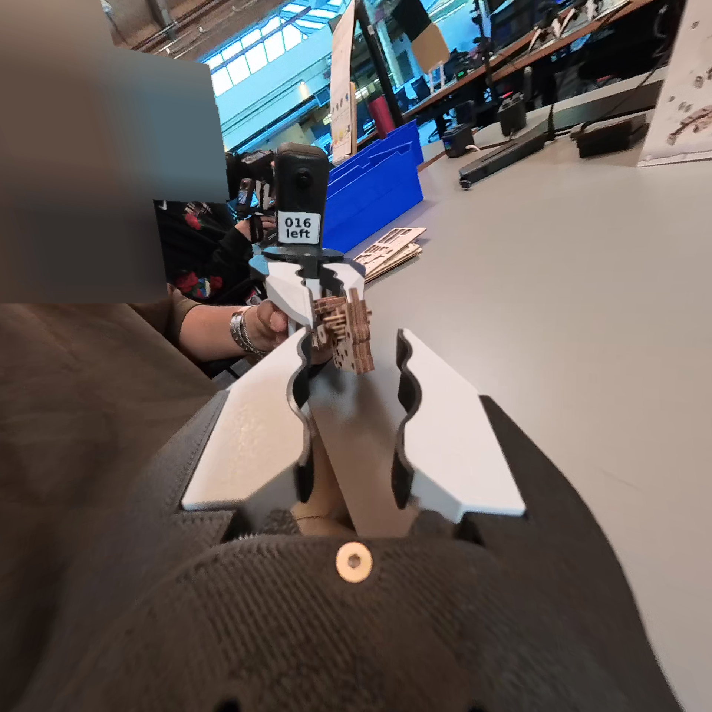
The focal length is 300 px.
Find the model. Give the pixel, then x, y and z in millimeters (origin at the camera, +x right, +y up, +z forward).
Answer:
(352, 339), at (-2, 8, 137)

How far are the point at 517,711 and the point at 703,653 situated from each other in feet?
0.39

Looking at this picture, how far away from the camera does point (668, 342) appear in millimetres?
168

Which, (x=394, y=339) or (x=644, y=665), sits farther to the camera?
(x=394, y=339)

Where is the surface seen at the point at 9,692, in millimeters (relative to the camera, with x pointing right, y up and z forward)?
(-146, -142, 126)

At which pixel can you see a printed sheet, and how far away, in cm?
(685, 88), 27.1 cm

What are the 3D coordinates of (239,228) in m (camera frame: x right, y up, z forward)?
(-0.381, 0.417, 0.975)

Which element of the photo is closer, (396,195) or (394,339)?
(394,339)

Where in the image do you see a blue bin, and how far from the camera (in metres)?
(369,185), 0.553 metres

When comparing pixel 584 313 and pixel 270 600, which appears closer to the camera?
pixel 270 600

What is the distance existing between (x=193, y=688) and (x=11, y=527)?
0.20 meters

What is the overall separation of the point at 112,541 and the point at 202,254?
3.522 ft

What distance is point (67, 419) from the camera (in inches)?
7.89

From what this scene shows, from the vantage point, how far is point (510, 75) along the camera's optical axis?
176.8 centimetres

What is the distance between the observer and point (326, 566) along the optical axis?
4.9 cm

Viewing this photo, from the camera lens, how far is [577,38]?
1.37m

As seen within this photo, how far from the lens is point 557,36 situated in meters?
1.48

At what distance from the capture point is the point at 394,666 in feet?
0.13

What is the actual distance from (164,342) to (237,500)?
0.30 meters

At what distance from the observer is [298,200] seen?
264 millimetres
